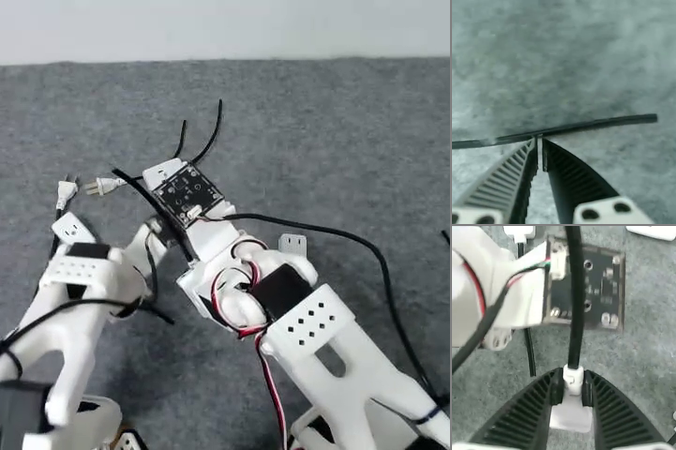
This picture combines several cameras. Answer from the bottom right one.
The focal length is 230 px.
How far does the camera sit from the spot at pixel (674, 428)?
Approx. 20.9 centimeters.
How far does the camera sit from the spot at pixel (583, 439)?
Approx. 21.4 centimeters.
How far does the camera sit from the spot at pixel (515, 411)?
Approx. 9.4 centimeters.
How far does the camera sit from the spot at pixel (609, 371)?
Approx. 22.1 centimeters.
How far does the camera sit from the spot at pixel (665, 243)?
Approx. 23.3 centimeters.
How far does the camera sit from the spot at pixel (599, 338)?
Approx. 22.5 centimeters.
What depth would a depth sensor at the camera report for the spot at pixel (536, 229)?
Approx. 24.6 centimeters.
